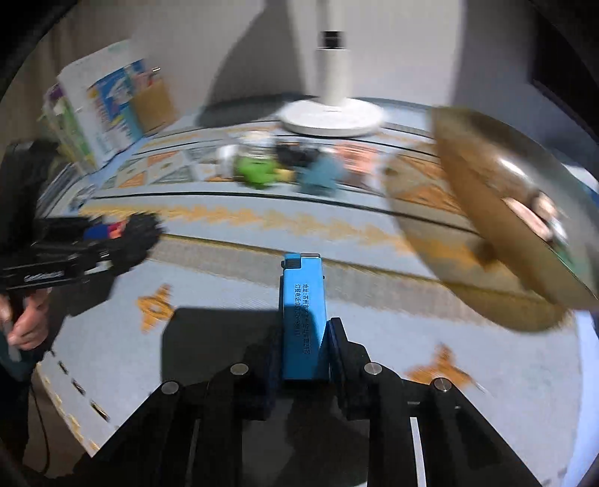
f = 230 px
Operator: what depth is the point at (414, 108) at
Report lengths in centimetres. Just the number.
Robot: 30.7
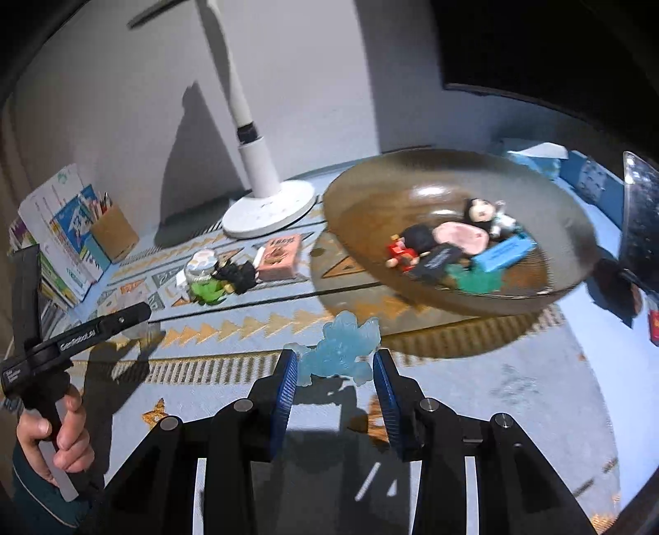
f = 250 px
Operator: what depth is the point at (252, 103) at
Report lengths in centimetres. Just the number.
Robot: 33.4
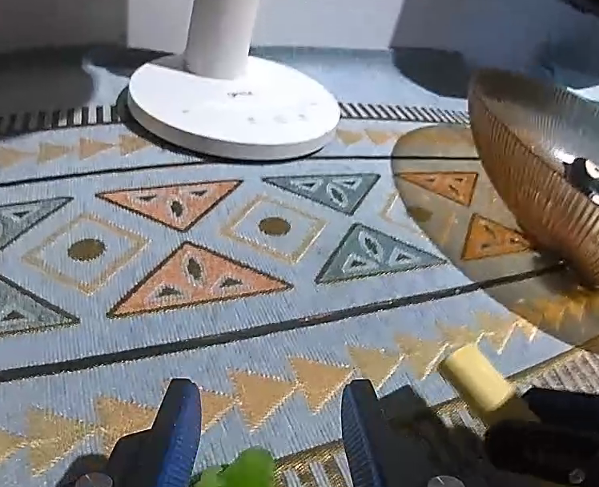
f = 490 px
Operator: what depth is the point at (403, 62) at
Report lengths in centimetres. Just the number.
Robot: 50.5
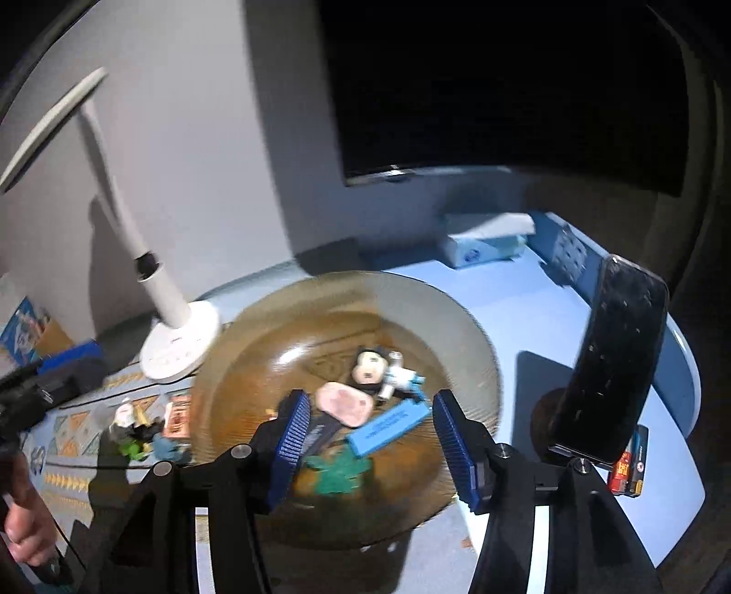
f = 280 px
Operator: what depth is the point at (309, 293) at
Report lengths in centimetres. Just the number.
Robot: 31.2
